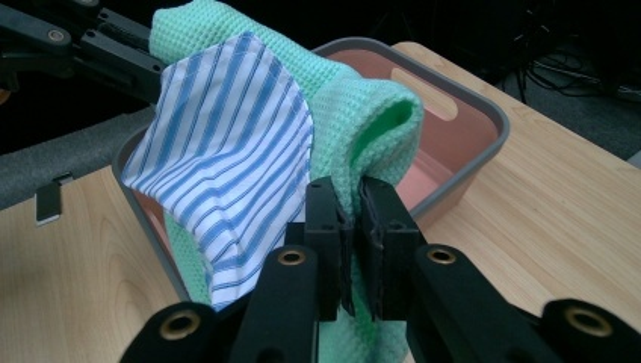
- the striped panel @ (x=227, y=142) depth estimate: 0.150 metres
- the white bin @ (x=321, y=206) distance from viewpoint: not in frame
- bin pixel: (x=484, y=126)
